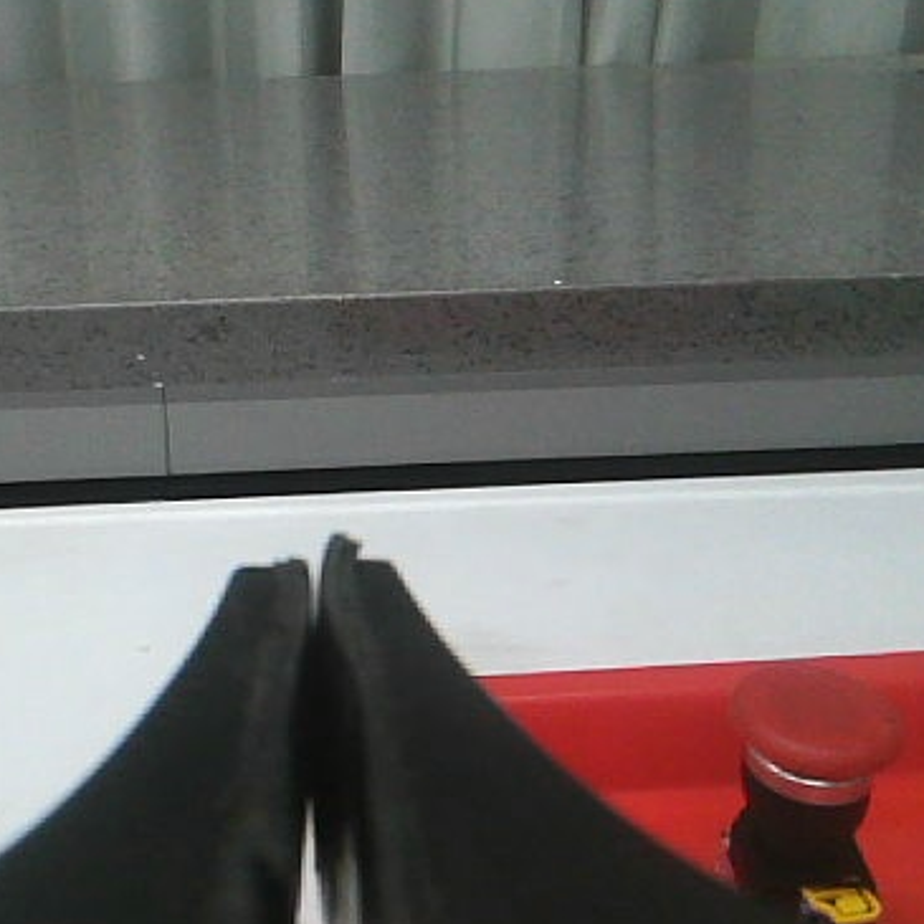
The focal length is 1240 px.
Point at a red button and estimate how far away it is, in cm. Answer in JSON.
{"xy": [813, 763], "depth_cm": 28.2}
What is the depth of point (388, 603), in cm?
10.9
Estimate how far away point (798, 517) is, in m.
0.543
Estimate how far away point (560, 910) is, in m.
0.064
